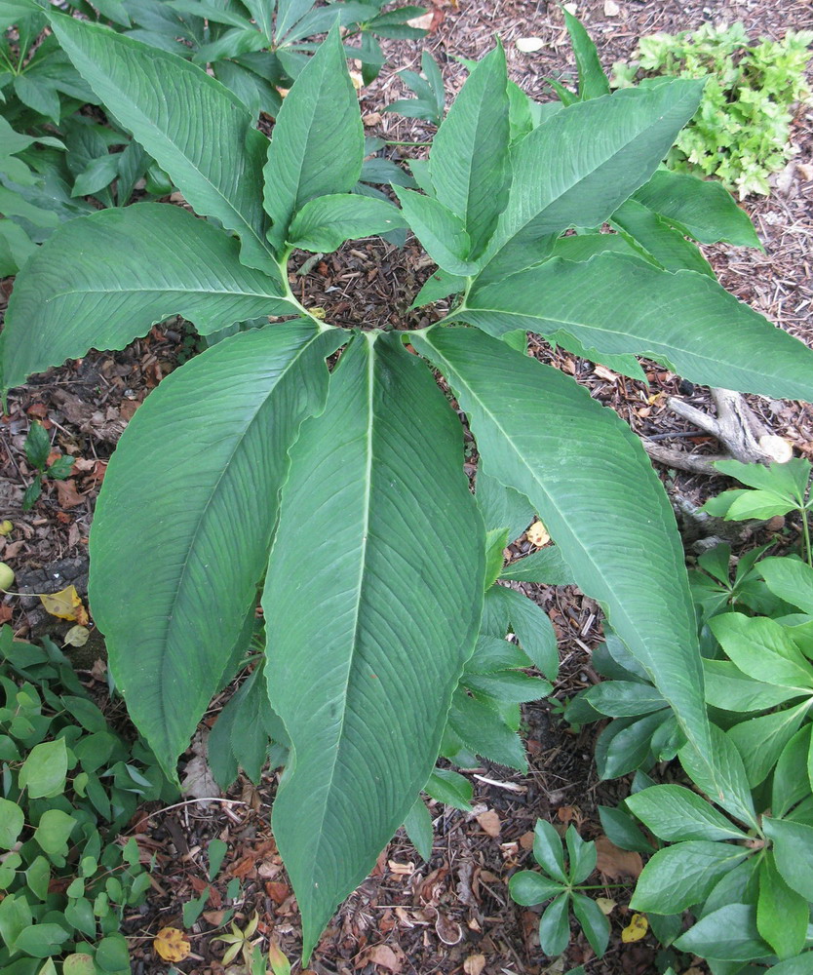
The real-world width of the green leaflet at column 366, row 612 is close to 10.4 cm.
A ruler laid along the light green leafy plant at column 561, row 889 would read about 9.8 cm.
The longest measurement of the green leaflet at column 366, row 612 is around 30.5 cm.
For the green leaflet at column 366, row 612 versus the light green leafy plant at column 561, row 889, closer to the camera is the green leaflet.
